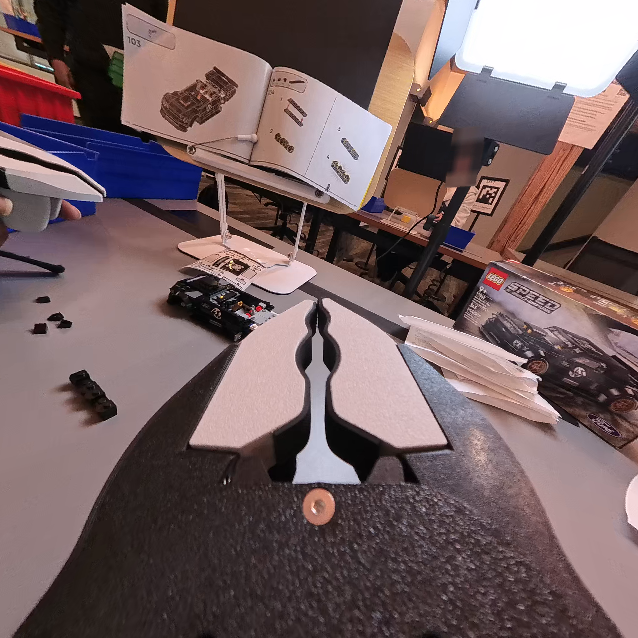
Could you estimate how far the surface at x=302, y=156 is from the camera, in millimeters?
357 millimeters.
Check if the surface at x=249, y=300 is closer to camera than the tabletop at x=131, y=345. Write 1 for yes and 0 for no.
0
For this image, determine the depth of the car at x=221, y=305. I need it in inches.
About 12.6 inches.
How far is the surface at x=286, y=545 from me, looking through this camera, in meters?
That's 0.045 meters.
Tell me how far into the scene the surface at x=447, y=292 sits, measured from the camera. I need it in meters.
Roughly 3.197 meters from the viewpoint.
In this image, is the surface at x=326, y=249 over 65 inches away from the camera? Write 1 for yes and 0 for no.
1
